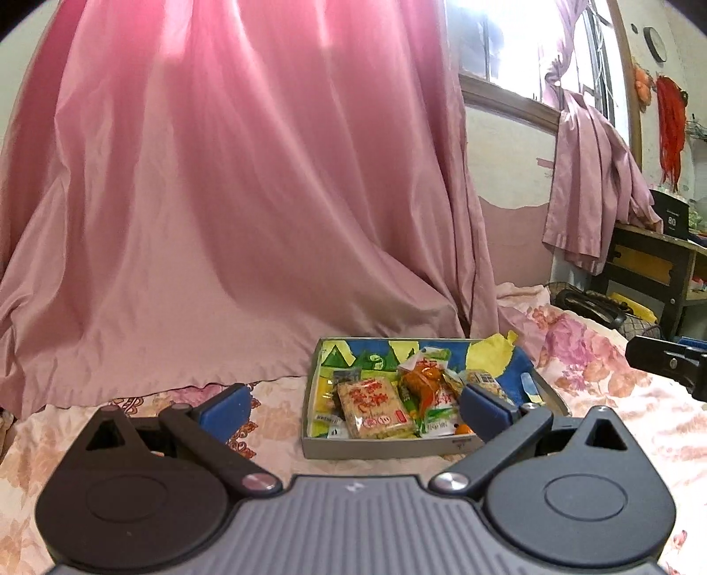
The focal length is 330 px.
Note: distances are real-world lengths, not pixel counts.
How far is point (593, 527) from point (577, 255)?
0.999 metres

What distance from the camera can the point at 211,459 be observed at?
0.066 m

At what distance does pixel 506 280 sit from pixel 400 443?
615 mm

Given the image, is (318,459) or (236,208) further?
(236,208)

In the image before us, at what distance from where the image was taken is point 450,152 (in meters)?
0.514

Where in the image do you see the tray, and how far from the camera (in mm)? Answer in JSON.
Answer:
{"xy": [380, 449], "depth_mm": 344}

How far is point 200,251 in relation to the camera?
0.540 metres

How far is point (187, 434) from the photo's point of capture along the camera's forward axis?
75 mm

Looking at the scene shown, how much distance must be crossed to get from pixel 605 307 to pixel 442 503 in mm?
796

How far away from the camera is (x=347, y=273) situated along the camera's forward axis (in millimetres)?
496

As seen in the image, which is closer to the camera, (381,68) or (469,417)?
(469,417)

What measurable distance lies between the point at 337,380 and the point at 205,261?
31.8 centimetres

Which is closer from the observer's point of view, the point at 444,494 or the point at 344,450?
the point at 444,494

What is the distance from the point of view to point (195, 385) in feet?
1.429

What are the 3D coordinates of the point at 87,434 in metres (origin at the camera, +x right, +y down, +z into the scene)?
(-0.076, 0.036, 0.064)

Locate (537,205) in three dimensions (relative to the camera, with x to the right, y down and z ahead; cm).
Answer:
(48.9, -27.5, 75.3)

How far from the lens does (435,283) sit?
59.9 cm

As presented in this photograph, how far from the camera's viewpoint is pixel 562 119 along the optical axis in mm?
678

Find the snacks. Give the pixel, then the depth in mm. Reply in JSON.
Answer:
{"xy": [389, 405], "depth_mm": 397}
